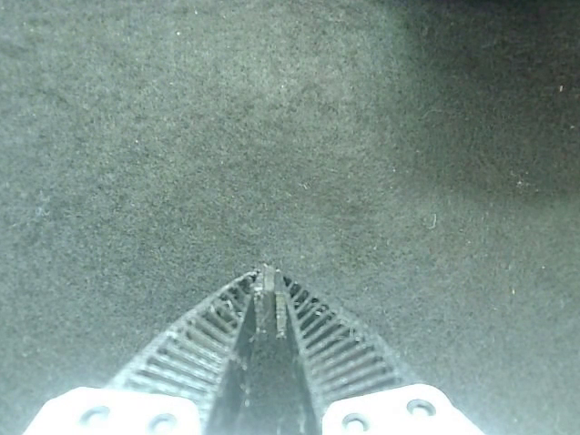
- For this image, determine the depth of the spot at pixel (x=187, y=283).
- It's roughly 146 millimeters from the lens.
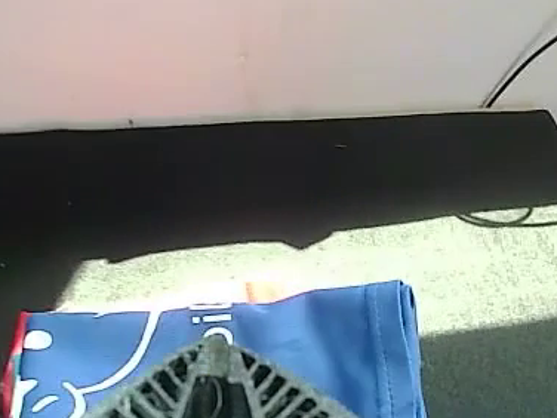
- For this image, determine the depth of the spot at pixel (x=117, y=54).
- It's roughly 429 millimeters from the lens.
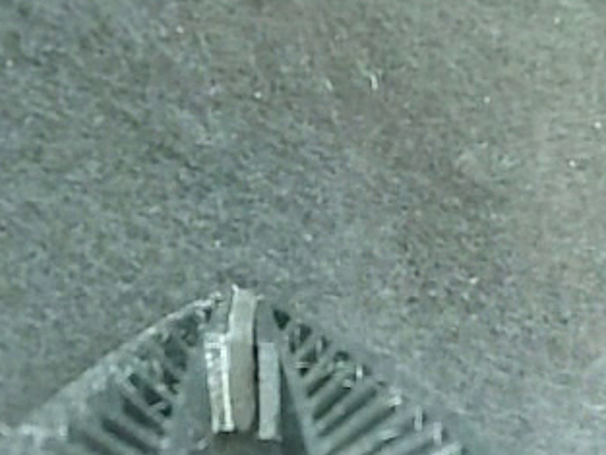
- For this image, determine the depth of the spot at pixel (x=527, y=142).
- It's roughly 128 millimeters from the lens.
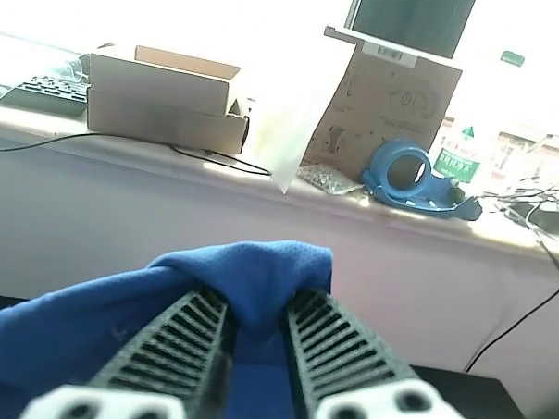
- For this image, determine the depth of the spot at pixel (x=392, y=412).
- It's roughly 74 millimeters from the lens.
